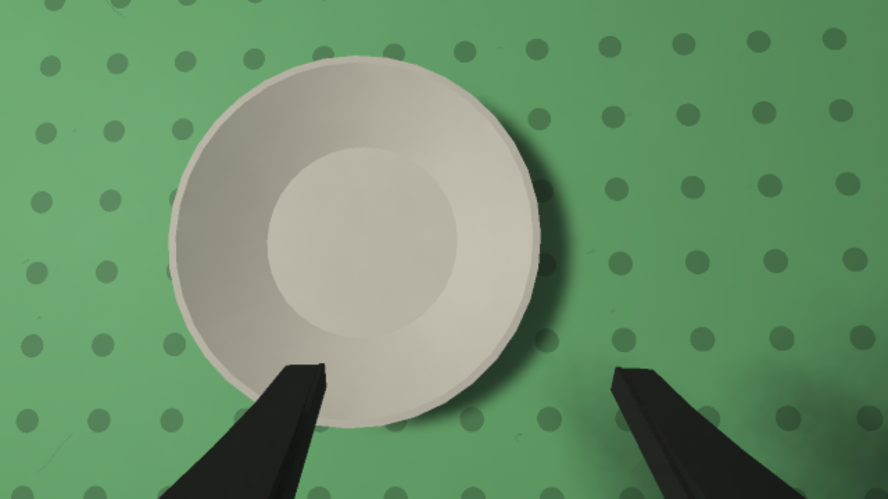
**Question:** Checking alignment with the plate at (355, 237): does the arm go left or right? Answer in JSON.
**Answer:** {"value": "left"}

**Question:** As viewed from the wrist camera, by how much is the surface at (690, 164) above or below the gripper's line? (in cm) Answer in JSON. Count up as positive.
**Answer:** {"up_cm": 1.2}

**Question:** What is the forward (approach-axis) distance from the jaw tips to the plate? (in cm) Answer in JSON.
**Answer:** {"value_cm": 11.7}

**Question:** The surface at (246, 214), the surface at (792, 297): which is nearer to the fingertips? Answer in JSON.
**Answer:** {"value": "surface at (246, 214)"}

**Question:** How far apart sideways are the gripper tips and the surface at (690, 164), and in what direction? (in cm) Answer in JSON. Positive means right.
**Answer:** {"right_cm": 10.6}

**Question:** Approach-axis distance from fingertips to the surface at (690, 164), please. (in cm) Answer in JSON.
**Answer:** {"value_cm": 12.7}

